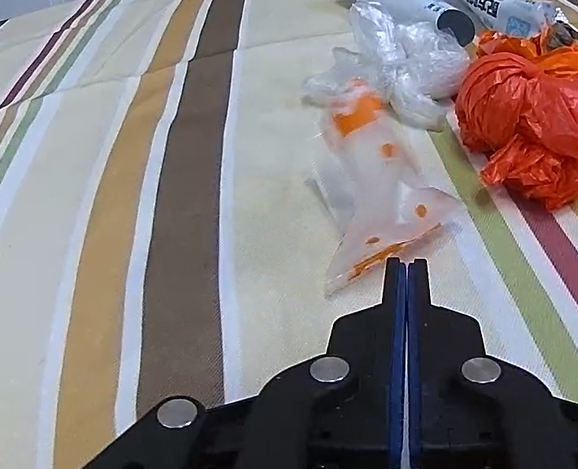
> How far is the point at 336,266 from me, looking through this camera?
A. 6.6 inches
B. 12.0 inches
A. 6.6 inches
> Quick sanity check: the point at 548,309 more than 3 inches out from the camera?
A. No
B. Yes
B. Yes
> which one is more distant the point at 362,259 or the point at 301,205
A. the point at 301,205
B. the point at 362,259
A. the point at 301,205
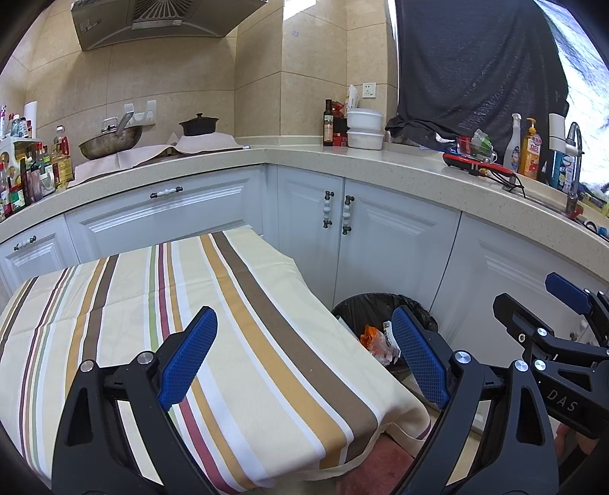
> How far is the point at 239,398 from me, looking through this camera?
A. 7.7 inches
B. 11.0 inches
A. 7.7 inches
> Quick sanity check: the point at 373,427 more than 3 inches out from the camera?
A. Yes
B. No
A. Yes
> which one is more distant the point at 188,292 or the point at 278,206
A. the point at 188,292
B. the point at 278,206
B. the point at 278,206
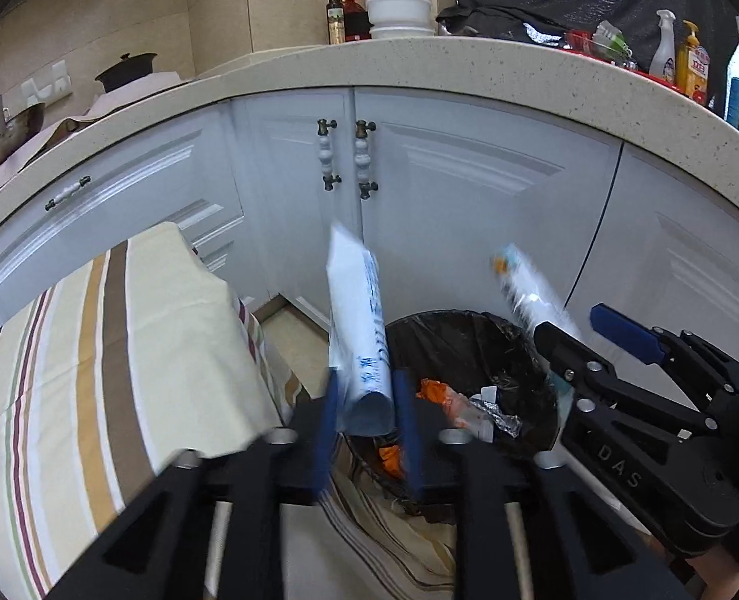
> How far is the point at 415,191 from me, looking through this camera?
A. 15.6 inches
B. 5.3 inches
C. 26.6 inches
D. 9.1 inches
A. 15.6 inches
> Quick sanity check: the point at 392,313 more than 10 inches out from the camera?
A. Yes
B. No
A. Yes
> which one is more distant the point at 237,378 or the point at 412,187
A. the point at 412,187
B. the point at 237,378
A. the point at 412,187
